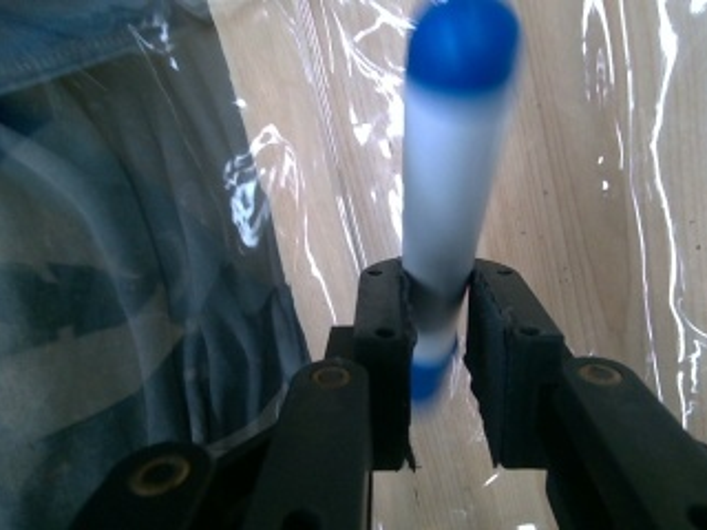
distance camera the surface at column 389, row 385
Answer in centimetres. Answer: around 7.4 cm
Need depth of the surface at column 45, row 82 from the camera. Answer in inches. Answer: around 8.7 in
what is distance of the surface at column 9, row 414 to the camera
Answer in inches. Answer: around 7.9 in
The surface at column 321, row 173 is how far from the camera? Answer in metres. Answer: around 0.186 m
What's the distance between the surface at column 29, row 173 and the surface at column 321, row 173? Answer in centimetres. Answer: around 12.2 cm
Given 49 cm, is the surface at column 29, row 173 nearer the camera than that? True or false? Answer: true
